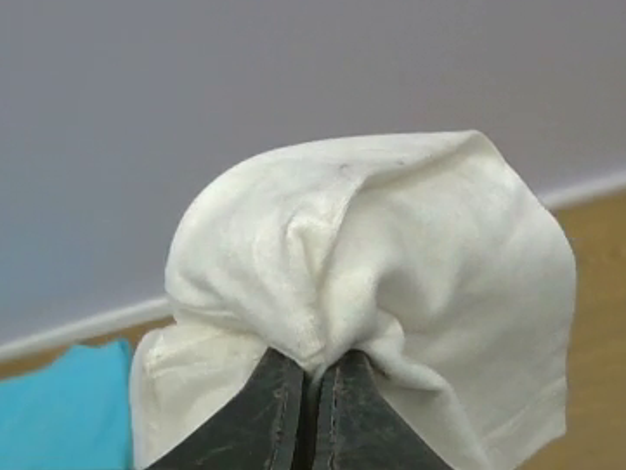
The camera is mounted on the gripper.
What's the depth to the point at column 585, row 378?
A. 10 inches B. 14 inches C. 20 inches D. 28 inches
C
Judging from the image, how far is the point at column 75, row 44 from the point at column 233, row 252?
A. 10 inches B. 7 inches C. 15 inches D. 22 inches
C
Could you estimate how far the point at column 75, row 44 is from the camera?
A. 18 inches B. 9 inches
A
Ranking the point at column 417, row 456 and the point at column 233, row 252 by distance from the camera, which comes out farther?
A. the point at column 417, row 456 B. the point at column 233, row 252
B
Under 3.6 inches from the camera, the point at column 189, row 385?
A. No B. Yes
A
Need to know the nearer one: the point at column 219, row 110 or the point at column 189, row 352.
A. the point at column 189, row 352 B. the point at column 219, row 110
A
